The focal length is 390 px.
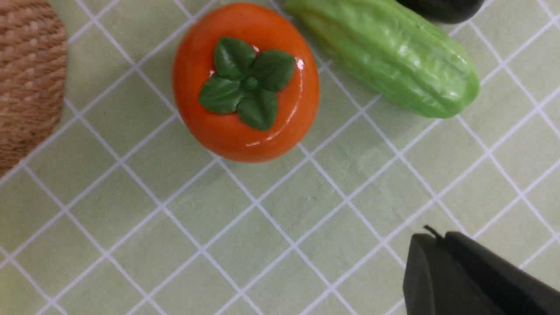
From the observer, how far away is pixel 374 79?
0.774ft

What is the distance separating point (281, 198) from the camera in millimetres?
268

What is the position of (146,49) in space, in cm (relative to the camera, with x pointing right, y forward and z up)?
(-9.1, 26.4, 7.5)

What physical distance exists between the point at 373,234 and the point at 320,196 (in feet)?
0.150

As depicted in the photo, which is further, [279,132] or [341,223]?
[341,223]

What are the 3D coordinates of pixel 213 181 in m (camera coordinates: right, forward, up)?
(-0.047, 0.266, -0.013)

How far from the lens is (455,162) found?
27.6 centimetres

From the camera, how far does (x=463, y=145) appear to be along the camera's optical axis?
10.90 inches

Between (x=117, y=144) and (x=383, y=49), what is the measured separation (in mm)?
178

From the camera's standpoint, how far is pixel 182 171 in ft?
0.868

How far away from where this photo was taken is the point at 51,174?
259 millimetres

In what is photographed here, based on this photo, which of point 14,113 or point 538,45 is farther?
point 538,45

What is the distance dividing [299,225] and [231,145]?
0.089 m

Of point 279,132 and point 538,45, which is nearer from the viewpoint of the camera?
point 279,132

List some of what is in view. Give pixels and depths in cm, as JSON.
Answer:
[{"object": "ridged green toy cucumber", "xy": [385, 57], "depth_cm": 22.8}, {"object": "green leaf cap", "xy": [246, 83], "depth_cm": 20.4}]

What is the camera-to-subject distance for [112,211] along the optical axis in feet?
0.858

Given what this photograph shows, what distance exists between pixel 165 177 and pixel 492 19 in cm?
25.2

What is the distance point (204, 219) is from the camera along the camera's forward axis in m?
0.265
